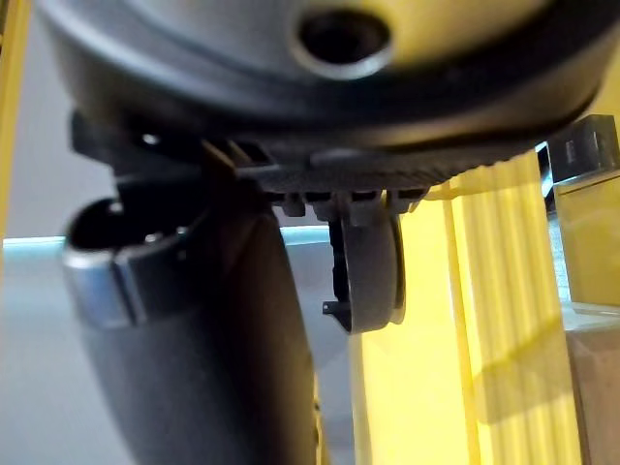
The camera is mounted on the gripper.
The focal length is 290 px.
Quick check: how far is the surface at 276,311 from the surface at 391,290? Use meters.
I get 0.144 m.
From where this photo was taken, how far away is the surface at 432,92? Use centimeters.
The surface at 432,92 sits about 5.2 cm away.
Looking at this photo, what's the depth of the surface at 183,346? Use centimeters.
Roughly 4.9 cm from the viewpoint.
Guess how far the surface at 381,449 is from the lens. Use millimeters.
Estimated at 263 mm.
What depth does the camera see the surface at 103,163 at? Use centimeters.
The depth is 6.3 cm.
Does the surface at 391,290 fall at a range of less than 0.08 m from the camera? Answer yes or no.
no
